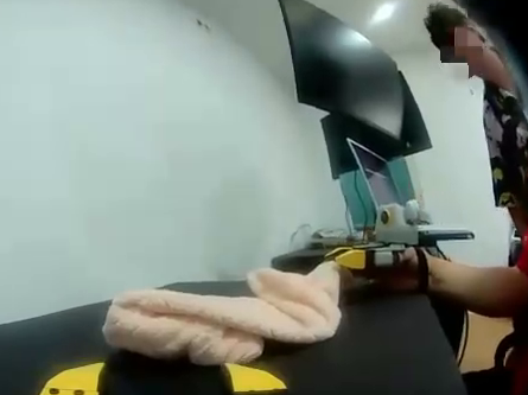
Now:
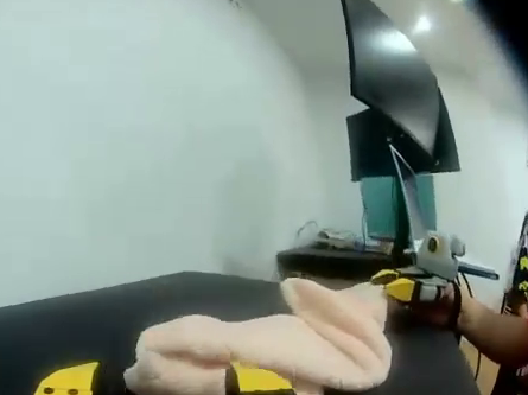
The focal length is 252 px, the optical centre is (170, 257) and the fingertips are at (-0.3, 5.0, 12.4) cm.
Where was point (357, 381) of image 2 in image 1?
[297, 334]
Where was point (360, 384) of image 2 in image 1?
[298, 336]
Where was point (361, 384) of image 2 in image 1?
[300, 336]
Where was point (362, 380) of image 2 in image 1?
[302, 333]
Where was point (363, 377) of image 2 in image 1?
[304, 331]
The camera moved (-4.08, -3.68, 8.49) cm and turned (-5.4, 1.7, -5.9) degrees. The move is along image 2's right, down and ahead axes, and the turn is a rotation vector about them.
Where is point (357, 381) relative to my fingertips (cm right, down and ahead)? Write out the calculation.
In image 1: (297, 334)
Lens distortion: too large to triangulate
Estimated depth ≈ 14.1 cm
Right of the camera ≈ 15.0 cm
Down from the camera ≈ 10.0 cm
From the fingertips = (right, down, depth) − fingertips = (15.0, 10.0, 14.1) − (-0.3, 5.0, 12.4) = (15.3, 5.0, 1.7) cm
If I closed now, would that point be between the fingertips? no
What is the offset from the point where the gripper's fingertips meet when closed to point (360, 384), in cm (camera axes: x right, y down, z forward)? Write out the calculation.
In image 1: (298, 336)
Lens distortion: too large to triangulate
Estimated depth ≈ 14.0 cm
Right of the camera ≈ 15.4 cm
Down from the camera ≈ 10.3 cm
From the fingertips = (right, down, depth) − fingertips = (15.4, 10.3, 14.0) − (-0.3, 5.0, 12.4) = (15.7, 5.3, 1.6) cm
If I closed now, would that point be between the fingertips? no
